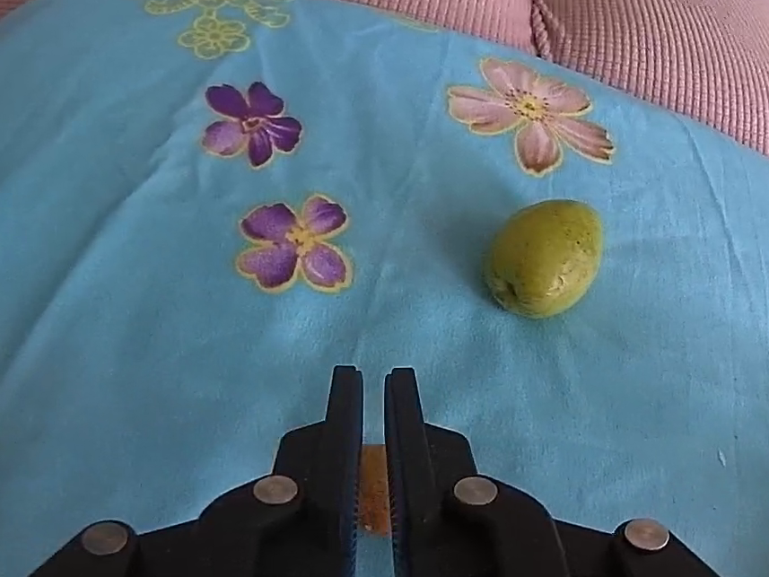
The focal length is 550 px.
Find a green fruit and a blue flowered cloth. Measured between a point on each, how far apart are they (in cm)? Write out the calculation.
Green fruit: pixel (544, 257), depth: about 17.6 cm
Blue flowered cloth: pixel (115, 262), depth: about 17.4 cm
Gap in the image plane: about 14.4 cm
Depth gap = 17.6 - 17.4 = 0.2 cm
Total distance = sqrt(gap in the image plane^2 + depth gap^2) = sqrt(14.4^2 + 0.2^2) = 14.4 cm
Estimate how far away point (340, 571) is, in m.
0.06
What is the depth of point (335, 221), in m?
0.20
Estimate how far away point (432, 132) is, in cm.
23.8
